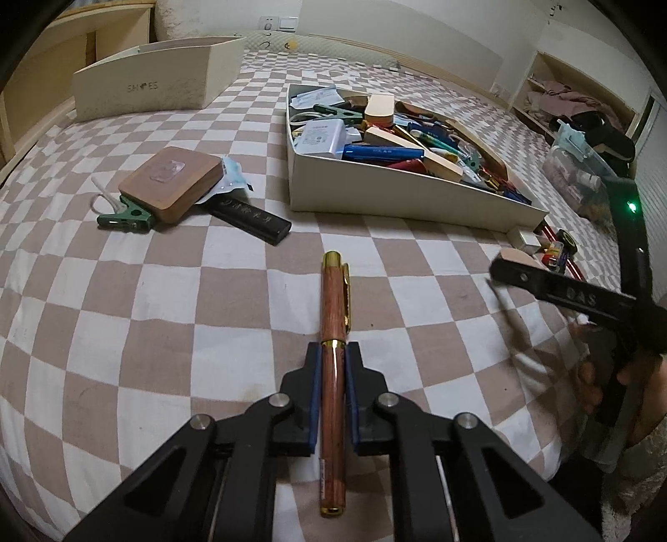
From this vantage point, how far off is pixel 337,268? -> Around 0.148 m.
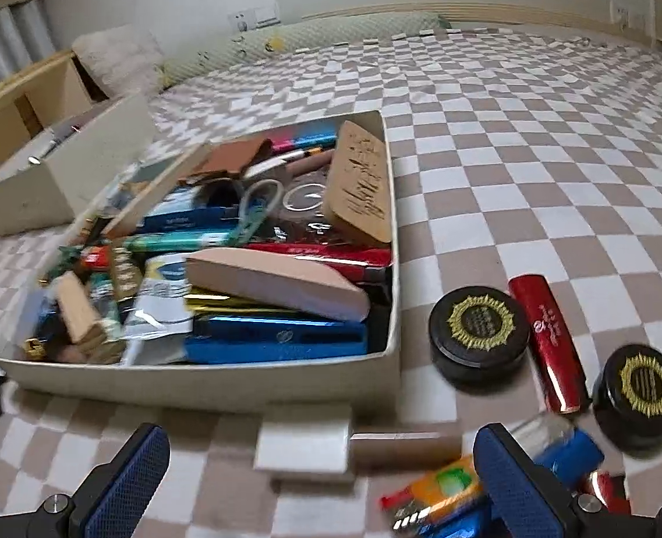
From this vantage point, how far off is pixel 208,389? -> Around 0.142 m.
